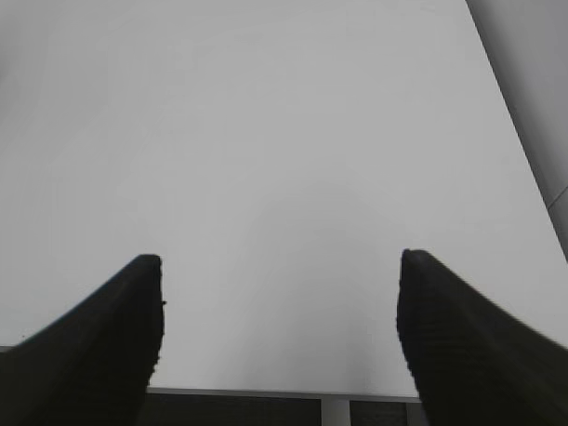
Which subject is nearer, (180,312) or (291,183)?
(180,312)

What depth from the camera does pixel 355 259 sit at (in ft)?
1.334

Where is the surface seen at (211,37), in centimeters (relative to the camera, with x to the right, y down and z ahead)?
(-9.2, -22.3, 57.3)

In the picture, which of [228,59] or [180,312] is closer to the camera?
[180,312]

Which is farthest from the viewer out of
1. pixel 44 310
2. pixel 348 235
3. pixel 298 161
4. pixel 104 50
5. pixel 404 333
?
pixel 104 50

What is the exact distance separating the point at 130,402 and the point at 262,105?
439mm

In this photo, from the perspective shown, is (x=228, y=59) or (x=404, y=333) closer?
(x=404, y=333)

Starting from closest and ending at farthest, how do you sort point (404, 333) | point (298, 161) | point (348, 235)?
point (404, 333) < point (348, 235) < point (298, 161)

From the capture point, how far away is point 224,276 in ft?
1.285

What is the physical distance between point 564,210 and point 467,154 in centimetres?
11.2

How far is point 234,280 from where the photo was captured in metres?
0.390

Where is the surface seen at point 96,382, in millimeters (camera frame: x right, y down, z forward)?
(-33, 30, 82)

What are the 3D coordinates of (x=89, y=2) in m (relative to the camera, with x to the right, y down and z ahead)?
(-0.259, -0.281, 0.604)

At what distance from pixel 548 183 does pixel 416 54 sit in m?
0.221

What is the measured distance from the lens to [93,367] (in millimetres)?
81

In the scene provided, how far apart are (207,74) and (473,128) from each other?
0.309 metres

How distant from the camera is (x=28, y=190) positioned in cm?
43.0

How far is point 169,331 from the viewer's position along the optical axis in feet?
1.194

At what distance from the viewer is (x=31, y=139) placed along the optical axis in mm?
464

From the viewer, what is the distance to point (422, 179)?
459 millimetres

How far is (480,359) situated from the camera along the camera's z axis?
79 mm

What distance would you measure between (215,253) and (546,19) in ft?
1.471

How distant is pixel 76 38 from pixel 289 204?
35.4 centimetres
